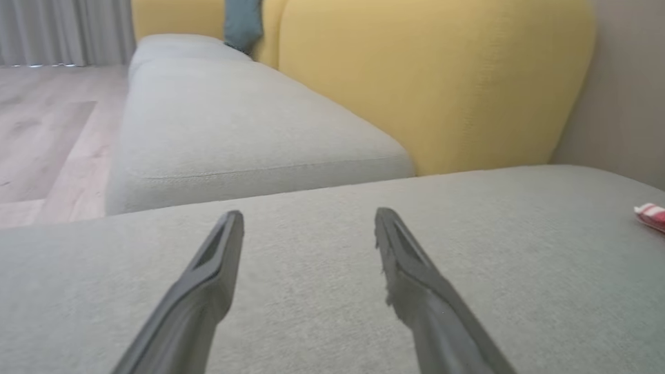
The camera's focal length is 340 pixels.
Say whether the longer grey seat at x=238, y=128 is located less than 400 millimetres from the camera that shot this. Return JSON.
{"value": false}
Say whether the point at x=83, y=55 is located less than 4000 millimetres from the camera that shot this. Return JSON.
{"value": true}
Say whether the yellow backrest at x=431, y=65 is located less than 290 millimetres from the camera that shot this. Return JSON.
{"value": false}
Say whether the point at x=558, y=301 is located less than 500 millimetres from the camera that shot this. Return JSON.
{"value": true}
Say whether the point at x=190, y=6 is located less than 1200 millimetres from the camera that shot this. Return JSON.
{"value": false}
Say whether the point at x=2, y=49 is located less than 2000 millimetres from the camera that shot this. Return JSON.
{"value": false}
